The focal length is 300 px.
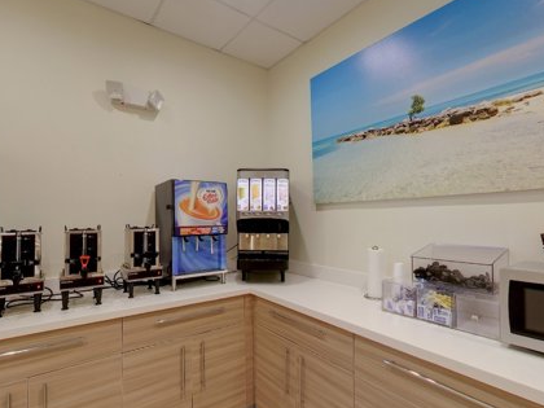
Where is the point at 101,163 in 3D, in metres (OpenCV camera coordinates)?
(-1.13, -0.25, 1.82)

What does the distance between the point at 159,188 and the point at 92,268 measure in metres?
0.70

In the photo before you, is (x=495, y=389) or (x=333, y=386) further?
(x=333, y=386)

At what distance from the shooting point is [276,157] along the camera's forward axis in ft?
8.59

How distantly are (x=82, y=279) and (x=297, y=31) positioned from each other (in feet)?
6.98

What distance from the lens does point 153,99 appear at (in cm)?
199

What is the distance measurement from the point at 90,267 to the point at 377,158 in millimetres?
1724

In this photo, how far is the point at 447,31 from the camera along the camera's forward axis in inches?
65.5

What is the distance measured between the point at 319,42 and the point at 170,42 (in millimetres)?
1078

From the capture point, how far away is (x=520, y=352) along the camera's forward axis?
3.50 feet

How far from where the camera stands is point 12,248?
123cm

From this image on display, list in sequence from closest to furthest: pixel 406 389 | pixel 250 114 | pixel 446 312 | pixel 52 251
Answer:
pixel 406 389, pixel 446 312, pixel 52 251, pixel 250 114

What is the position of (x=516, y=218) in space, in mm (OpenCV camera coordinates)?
(1006, 74, 1415)

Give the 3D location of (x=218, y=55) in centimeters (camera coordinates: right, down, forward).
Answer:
(-48, -118, 244)

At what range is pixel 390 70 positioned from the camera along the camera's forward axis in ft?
6.13

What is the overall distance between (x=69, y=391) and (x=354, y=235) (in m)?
1.73

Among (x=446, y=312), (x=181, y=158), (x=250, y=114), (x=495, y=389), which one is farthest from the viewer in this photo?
(x=250, y=114)

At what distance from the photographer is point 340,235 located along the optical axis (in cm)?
207

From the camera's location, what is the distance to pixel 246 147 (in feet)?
8.48

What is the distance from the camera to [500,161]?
1466 mm

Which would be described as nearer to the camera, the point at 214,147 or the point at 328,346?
the point at 328,346

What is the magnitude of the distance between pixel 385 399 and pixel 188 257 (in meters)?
1.22
